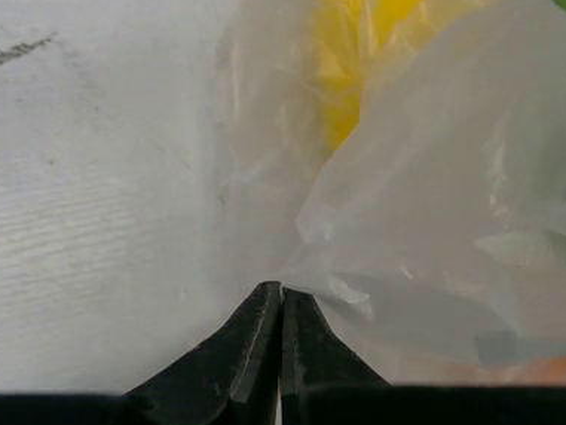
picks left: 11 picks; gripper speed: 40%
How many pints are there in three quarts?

There are six pints in three quarts.

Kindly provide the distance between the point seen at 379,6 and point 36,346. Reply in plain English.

They're about 0.179 meters apart.

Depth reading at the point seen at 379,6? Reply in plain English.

Somewhere near 0.226 meters.

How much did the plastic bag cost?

I can't tell the bag's price from a photo.

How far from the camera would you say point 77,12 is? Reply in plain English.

Roughly 0.235 meters.

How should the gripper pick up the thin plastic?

Pinch a fold gently, without tearing it.

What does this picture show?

A dark gripper is close to a translucent whitish plastic bag on a pale, scuffed surface, with something bright yellow showing at the top.

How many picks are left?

11 picks

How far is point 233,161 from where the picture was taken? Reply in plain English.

Approximately 0.243 meters.

